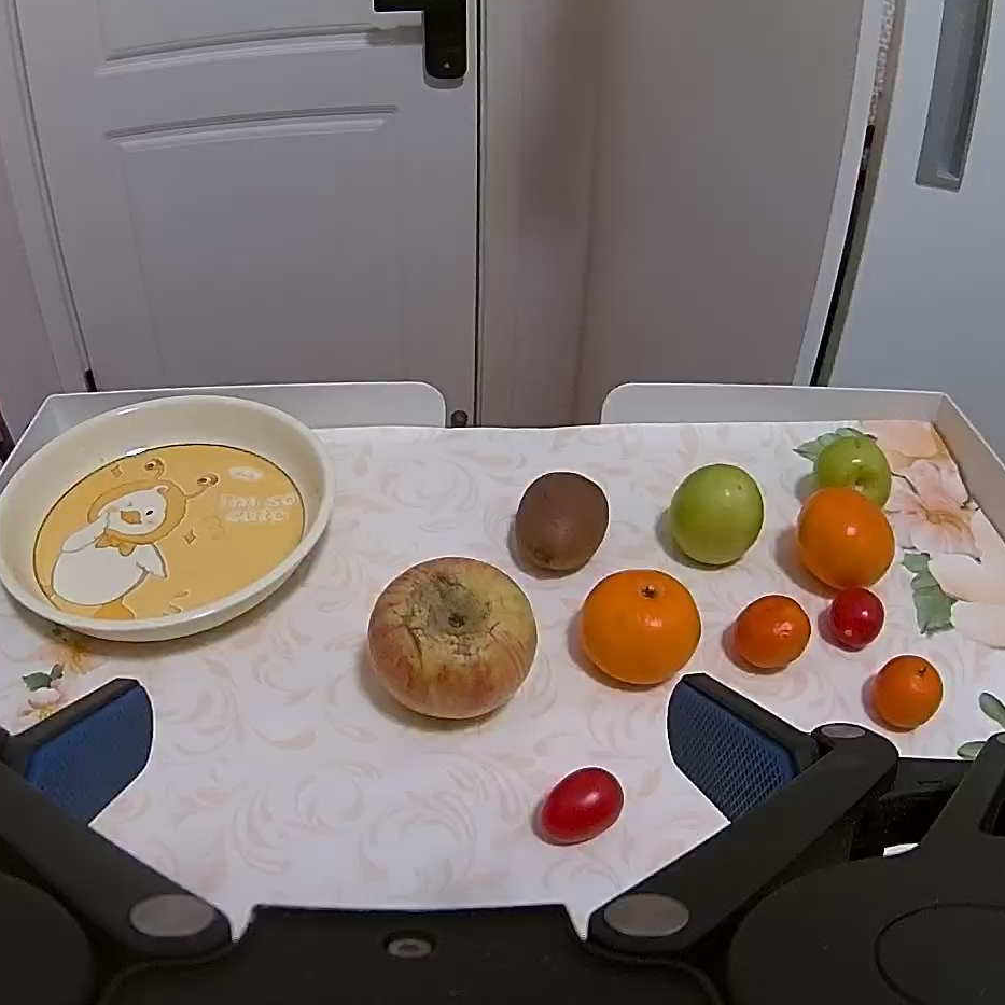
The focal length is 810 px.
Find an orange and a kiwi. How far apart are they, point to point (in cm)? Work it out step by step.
Orange: at (639, 628), depth: about 35.2 cm
Kiwi: at (561, 516), depth: about 42.1 cm
Gap in the image plane: about 5.5 cm
Depth gap = 42.1 - 35.2 = 6.9 cm
Total distance = sqrt(gap in the image plane^2 + depth gap^2) = sqrt(5.5^2 + 6.9^2) = 8.8 cm
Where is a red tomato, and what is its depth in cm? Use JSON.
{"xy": [585, 803], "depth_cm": 29.8}
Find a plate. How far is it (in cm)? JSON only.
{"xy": [161, 516], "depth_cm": 46.3}
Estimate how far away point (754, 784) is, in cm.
10.8
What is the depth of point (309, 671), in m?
0.38
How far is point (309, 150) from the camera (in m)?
1.23
